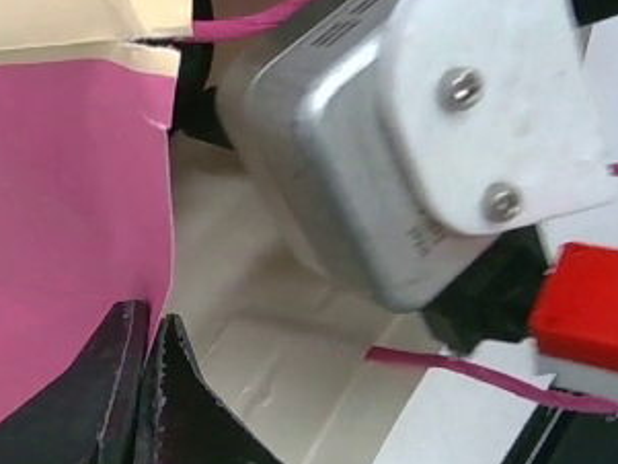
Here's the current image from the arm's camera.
I'm trying to figure out if pixel (23,313) or pixel (477,397) is closer to the camera. Which?

Pixel (23,313).

I want the one farther from the camera, pixel (440,325) or pixel (594,5).

Pixel (594,5).

From the camera, how far is pixel (261,165)? Round it.

~12 cm.

Quick one: depth of pixel (99,282)? Round it.

~13 cm.

Give me the range from the camera to pixel (52,265). Round it.

~14 cm.

Tell me the distance between pixel (52,265) and pixel (261,165). Round it.

~4 cm.

